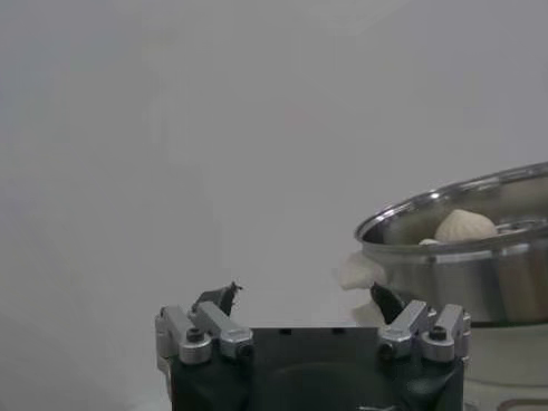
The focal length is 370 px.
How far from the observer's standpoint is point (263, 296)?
0.692 m

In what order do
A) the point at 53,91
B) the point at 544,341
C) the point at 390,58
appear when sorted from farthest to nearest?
the point at 390,58, the point at 53,91, the point at 544,341

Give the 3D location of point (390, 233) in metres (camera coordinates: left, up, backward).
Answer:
(-0.149, -0.036, -0.465)

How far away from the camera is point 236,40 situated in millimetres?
649

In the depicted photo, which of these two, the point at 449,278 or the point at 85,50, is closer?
the point at 449,278

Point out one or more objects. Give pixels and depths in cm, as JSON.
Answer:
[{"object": "bun", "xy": [467, 226], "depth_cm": 43.2}]

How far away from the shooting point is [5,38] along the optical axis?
1.954ft

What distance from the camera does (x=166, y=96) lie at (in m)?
0.640

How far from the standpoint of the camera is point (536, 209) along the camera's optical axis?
45.1 cm

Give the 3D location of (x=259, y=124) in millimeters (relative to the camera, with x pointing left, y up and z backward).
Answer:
(25, 146, -665)

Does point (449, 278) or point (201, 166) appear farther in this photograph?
point (201, 166)

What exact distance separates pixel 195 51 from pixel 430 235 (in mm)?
487

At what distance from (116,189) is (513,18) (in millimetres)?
812

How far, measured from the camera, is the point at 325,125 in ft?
2.230

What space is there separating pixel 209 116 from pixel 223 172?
10.1 cm

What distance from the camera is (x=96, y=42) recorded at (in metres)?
0.616

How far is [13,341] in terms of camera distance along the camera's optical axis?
2.078 ft

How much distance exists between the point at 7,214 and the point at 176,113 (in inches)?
12.78
